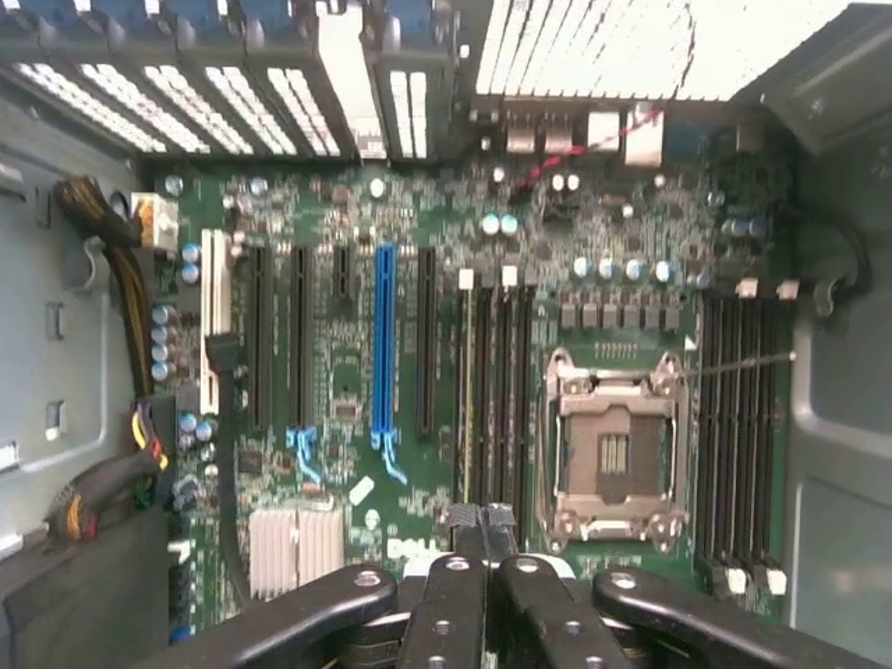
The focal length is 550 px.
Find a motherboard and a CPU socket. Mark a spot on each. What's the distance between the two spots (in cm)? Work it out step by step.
Motherboard: at (468, 333), depth ≈ 27.4 cm
CPU socket: at (618, 424), depth ≈ 27.7 cm
Difference in the image plane ≈ 8.8 cm
Depth difference = 27.7 - 27.4 = 0.3 cm
Total distance = √(difference in the image plane² + depth difference²) = √(8.8² + 0.3²) = 8.8 cm
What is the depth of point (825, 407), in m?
0.265
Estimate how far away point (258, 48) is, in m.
0.165
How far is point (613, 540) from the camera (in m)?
0.281
